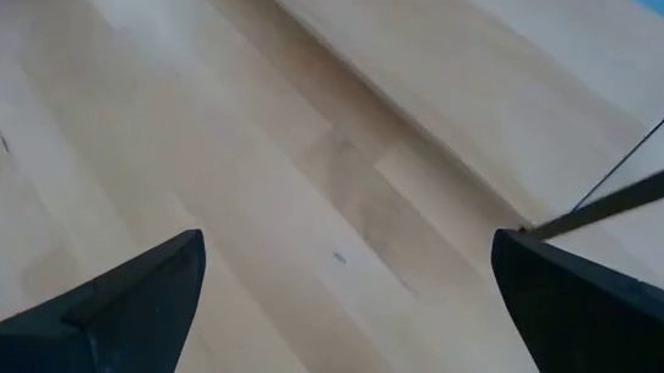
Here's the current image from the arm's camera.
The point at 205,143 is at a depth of 34.6 centimeters.
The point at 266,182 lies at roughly 33.2 centimeters from the camera.
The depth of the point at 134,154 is 34.5 centimeters.
